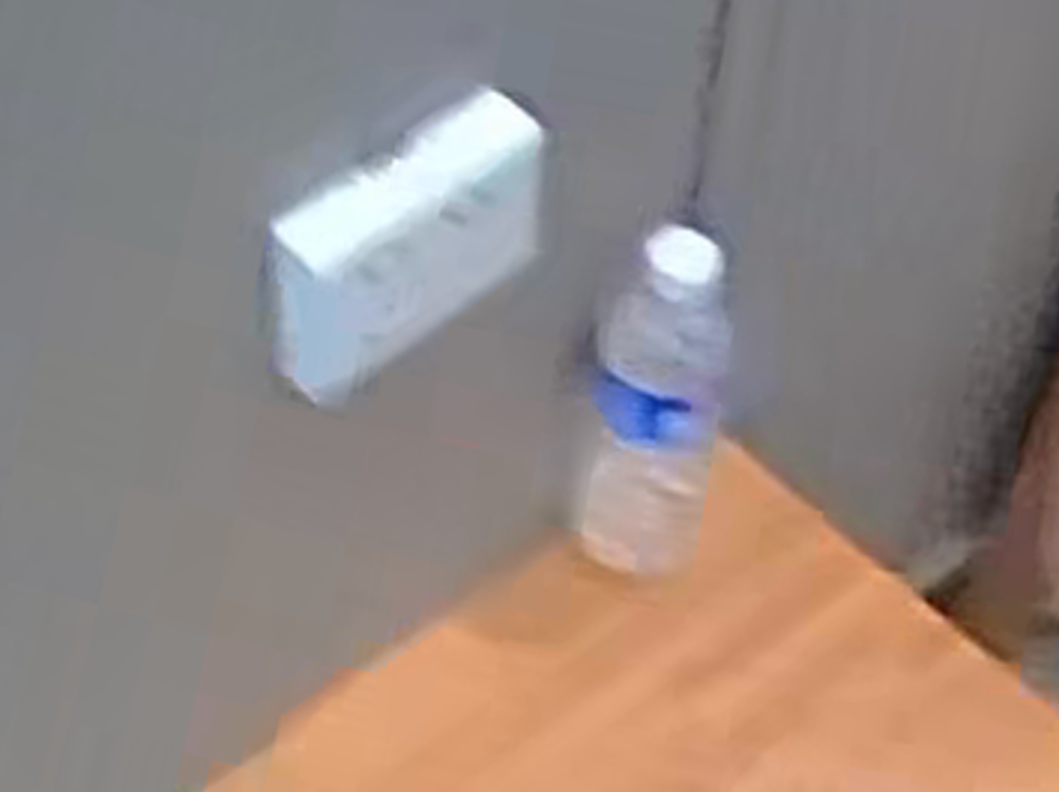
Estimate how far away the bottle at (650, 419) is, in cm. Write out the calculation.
Endpoints: (682, 222), (628, 576)
Physical size: about 17.5 cm
Size in pixels = sqrt((682 - 628)^2 + (576 - 222)^2) = 358 px
Focal length: about 2240 px
Distance = focal length * physical size / size in pixels = 2240 * 17.5 / 358 = 109.5 cm
